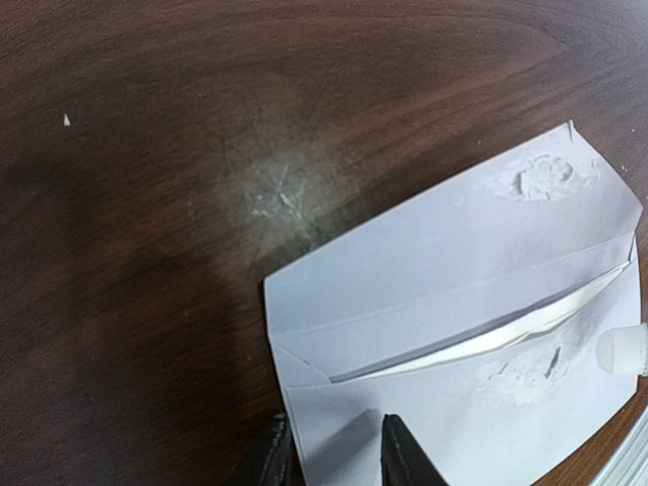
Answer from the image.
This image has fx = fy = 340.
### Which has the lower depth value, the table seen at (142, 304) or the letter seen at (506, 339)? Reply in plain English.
Weighing the table seen at (142, 304) against the letter seen at (506, 339) for camera distance, the nearer is the table.

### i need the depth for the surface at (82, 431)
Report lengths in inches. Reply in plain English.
As far as I can tell, the surface at (82, 431) is 3.0 inches from the camera.

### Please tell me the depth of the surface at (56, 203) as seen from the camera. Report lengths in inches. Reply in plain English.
The camera's distance to the surface at (56, 203) comes out to 3.1 inches.

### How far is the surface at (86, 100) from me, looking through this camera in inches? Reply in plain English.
The distance from the camera to the surface at (86, 100) is 3.2 inches.

